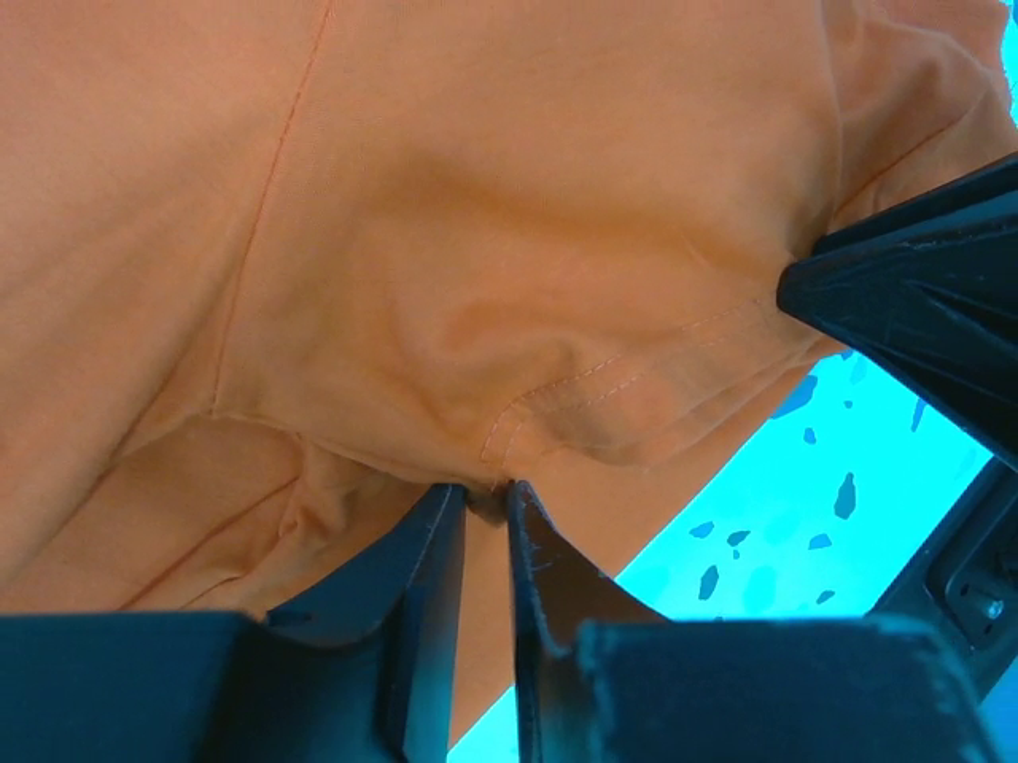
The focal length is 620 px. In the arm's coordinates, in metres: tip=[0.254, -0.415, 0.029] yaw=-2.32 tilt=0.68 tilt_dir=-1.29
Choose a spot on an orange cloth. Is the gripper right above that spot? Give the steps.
Orange cloth: pixel (344, 255)
Where the gripper would land: (474, 476)
Gap right in the image ≈ -0.028 m
Gap up in the image ≈ 0.055 m
Image right, in the arm's axes = (cos(yaw), sin(yaw)) = (cos(-2.32), sin(-2.32)) = (-0.681, -0.732)
Image up, in the arm's axes = (-sin(yaw), cos(yaw)) = (0.732, -0.681)
Move = gap right × image right + gap up × image up = -0.028 × (-0.681, -0.732) + 0.055 × (0.732, -0.681) = (0.059, -0.017) m
Target = tip + move = (0.254, -0.415) + (0.059, -0.017) = (0.313, -0.432) m
Distance to move = √(0.059² + (-0.017)²) = 0.061 m
Lined up (within 0.02 m)? 0.061 ≥ 0.02, so no
